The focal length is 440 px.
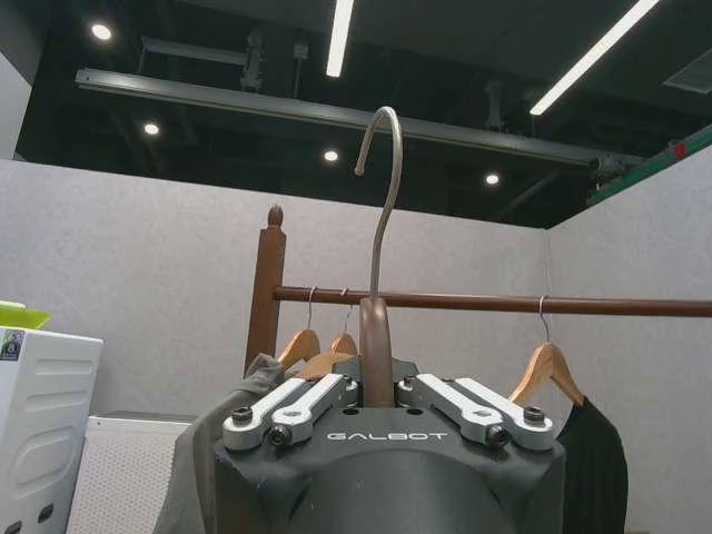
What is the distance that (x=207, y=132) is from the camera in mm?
5153

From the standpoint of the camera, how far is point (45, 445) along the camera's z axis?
1555 millimetres

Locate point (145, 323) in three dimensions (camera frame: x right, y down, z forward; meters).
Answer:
(-0.992, 0.264, 2.099)

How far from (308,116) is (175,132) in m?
2.016

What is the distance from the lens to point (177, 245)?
2202mm

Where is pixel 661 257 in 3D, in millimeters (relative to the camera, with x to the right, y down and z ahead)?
(1031, -37, 1422)

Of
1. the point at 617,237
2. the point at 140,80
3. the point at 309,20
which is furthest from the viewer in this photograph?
the point at 140,80

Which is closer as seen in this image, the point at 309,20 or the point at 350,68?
the point at 309,20

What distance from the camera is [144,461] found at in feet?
5.308

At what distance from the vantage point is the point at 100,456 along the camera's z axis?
1601mm

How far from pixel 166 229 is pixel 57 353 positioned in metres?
0.828

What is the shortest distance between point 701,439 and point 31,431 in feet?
6.929

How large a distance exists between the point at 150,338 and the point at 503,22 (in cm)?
291.9

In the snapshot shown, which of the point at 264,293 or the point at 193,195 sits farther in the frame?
the point at 193,195

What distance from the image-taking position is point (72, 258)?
2.108 metres

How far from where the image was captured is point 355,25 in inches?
118.31

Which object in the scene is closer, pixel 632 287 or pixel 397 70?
pixel 632 287

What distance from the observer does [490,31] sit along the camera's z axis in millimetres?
2955

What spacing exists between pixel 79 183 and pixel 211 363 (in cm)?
113.9

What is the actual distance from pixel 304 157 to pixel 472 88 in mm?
2000

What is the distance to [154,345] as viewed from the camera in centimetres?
208.4

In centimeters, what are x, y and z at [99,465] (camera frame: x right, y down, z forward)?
(-92.7, 73.0, 159.4)

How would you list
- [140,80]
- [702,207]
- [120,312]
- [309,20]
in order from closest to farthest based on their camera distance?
1. [702,207]
2. [120,312]
3. [309,20]
4. [140,80]
